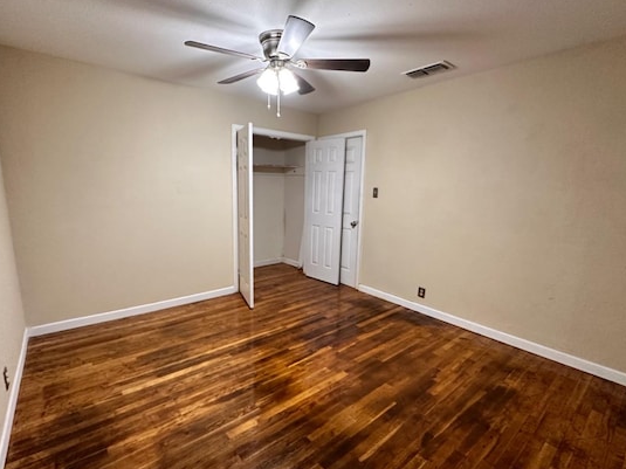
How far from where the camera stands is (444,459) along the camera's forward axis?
1662 millimetres

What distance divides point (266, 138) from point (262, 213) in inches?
50.1

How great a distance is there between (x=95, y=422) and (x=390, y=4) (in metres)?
3.05

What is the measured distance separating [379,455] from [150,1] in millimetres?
2885

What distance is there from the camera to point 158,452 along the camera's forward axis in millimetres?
1573

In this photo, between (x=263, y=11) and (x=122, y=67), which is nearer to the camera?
(x=263, y=11)

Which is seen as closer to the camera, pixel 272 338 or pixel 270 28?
pixel 270 28

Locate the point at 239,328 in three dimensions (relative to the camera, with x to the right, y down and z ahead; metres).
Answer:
(-0.76, 0.95, 3.00)

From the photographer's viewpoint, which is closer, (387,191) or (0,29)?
(0,29)

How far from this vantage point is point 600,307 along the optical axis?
2.47 m

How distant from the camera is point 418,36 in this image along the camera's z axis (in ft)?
7.28

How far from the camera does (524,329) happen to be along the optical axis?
112 inches

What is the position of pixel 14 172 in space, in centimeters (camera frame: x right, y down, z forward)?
(-253, -52, 239)

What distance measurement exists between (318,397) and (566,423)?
1.54 metres

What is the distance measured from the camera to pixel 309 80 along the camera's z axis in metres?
3.04

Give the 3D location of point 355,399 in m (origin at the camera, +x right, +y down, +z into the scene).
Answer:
(0.28, 1.12, 2.08)

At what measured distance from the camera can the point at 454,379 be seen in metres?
2.36

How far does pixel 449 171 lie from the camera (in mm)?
3243

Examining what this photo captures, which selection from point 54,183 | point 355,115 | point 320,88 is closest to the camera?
point 54,183

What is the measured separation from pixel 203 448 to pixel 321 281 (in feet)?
10.3

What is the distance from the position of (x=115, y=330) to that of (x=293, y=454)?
2.20m

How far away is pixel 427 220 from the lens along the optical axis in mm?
3476

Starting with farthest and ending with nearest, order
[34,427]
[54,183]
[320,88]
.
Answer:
[320,88] > [54,183] > [34,427]
